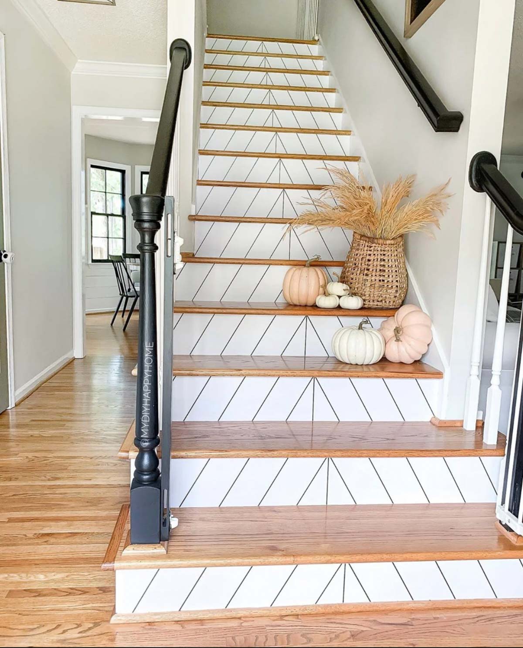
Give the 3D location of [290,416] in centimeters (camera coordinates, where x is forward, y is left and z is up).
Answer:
(179, -11, -33)

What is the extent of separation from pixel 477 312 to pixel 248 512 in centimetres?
101

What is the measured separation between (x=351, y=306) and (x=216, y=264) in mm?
646

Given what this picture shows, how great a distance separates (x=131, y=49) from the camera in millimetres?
3928

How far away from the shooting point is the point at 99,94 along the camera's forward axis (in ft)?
14.1

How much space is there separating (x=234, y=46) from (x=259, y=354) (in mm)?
3084

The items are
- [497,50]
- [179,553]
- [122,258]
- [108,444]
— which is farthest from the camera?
[122,258]

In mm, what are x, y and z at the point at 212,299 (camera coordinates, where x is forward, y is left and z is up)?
(2303, 224, 113)

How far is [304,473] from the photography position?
60.3 inches

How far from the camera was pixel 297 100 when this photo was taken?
343cm

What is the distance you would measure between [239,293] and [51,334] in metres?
2.23

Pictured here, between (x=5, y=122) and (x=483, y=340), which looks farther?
(x=5, y=122)

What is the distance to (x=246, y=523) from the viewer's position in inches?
56.6

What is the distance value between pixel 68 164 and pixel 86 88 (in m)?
0.68

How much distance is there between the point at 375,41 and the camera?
267cm

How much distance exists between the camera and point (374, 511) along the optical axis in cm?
153

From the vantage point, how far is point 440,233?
190 cm

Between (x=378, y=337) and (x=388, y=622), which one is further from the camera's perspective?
(x=378, y=337)

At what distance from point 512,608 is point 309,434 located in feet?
2.43

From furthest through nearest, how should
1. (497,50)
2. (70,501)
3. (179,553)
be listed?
(70,501) > (497,50) > (179,553)

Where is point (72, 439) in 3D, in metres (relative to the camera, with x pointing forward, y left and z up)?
(2.64, 1.00, -0.61)

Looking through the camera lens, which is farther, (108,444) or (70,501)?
(108,444)

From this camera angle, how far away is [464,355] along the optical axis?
179 cm
